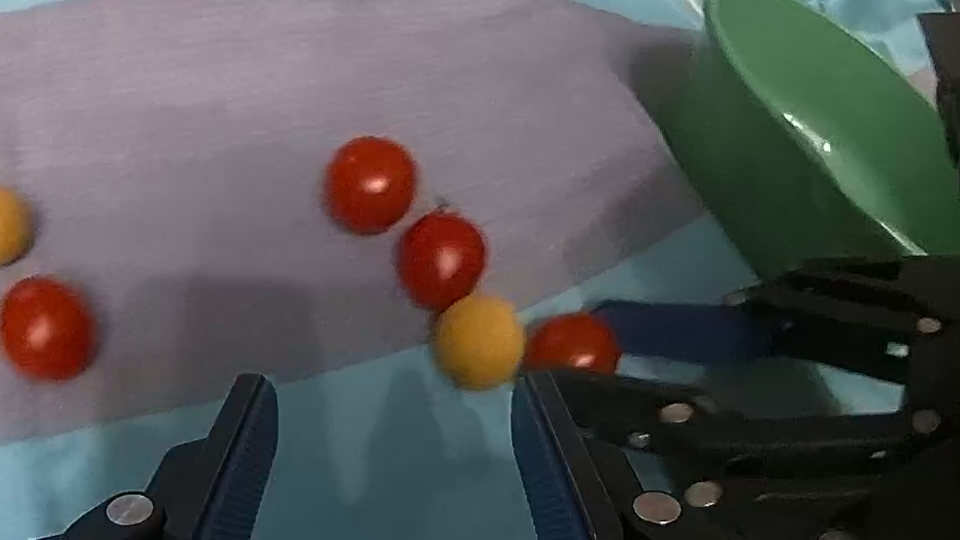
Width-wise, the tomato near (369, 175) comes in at 29 millimetres.
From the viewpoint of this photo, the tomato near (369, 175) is 200 millimetres away.
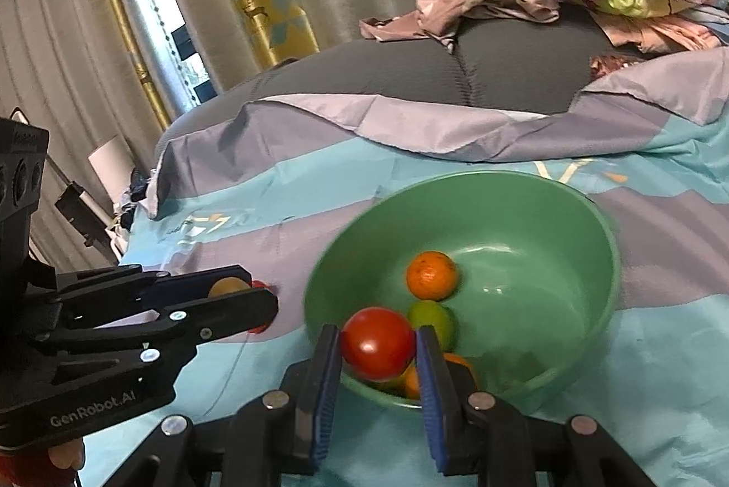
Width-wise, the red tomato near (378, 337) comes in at 25 millimetres.
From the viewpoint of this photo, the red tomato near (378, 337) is 113 millimetres away.
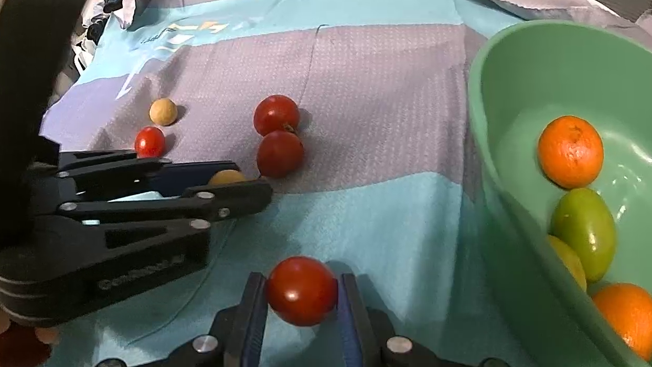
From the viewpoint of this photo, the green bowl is 136 millimetres away.
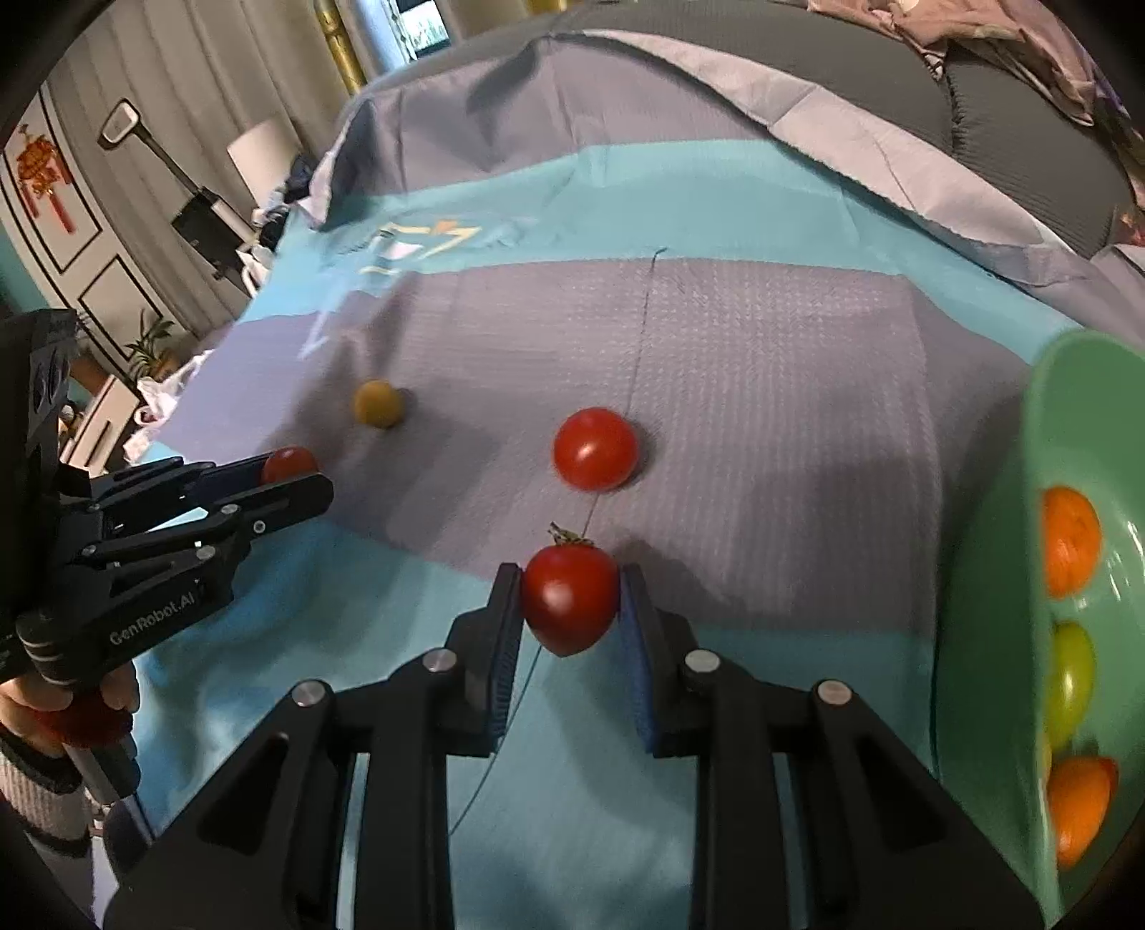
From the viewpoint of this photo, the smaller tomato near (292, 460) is 156 millimetres away.
